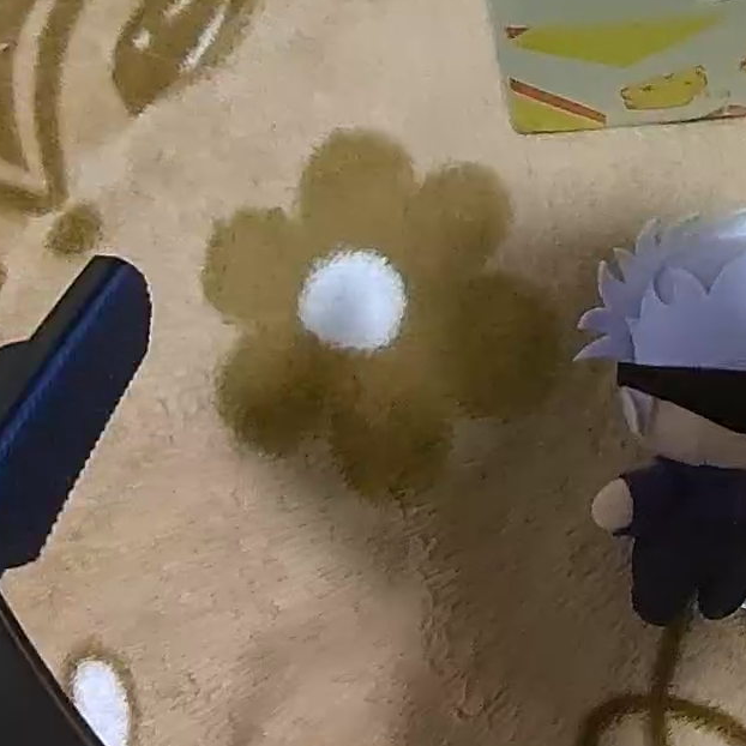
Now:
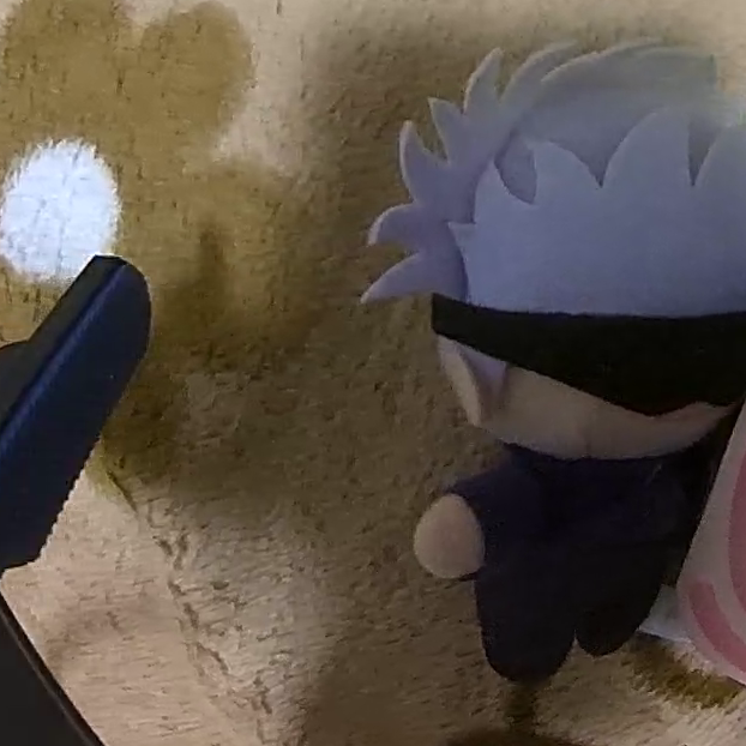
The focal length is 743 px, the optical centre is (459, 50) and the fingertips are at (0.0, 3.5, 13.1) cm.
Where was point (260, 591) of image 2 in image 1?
[488, 575]
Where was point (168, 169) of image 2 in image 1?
[446, 276]
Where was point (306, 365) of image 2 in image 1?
[542, 414]
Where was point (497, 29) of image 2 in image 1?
[681, 195]
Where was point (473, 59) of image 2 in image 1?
[653, 218]
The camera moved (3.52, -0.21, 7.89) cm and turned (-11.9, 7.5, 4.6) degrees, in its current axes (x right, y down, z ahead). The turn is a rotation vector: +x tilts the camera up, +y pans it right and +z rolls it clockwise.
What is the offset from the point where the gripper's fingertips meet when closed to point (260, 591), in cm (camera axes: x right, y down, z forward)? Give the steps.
Match in image 1: (488, 575)
Lens distortion: large, but it mostly cancels out here
Corrected for the turn = (488, 575) rotated by (11.9, -7.5, -4.6) degrees = (424, 371)
Parallax in y = 371 - 591 = -220 px
Pixels from centre = 371 - 50 = 321 px
Depth = (focal length * move down - pixels from centre * move ahead) / parallax = (743 * (-0.21) - 321 * 7.89) / (-220) = (-156.03 - 2532.69) / (-220) = -2688.72 / (-220) = 12.2 cm
Right of the camera: about -4.2 cm
Down from the camera: about 11.4 cm
From the fingertips = (right, down, depth) - fingertips = (-4.2, 11.4, 12.2) - (0.0, 3.5, 13.1) = (-4.2, 7.9, -0.9) cm
Would closing now pinch that exact spot? no
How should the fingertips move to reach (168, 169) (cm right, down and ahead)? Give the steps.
Match in image 1: (446, 276)
Lens distortion: too large to triangulate
Estimated depth: about 15.7 cm
Right of the camera: about -6.6 cm
Down from the camera: about 2.7 cm
From the fingertips = (right, down, depth) - fingertips = (-6.6, 2.7, 15.7) - (0.0, 3.5, 13.1) = (-6.6, -0.8, 2.6) cm
Would closing now pinch that exact spot? no
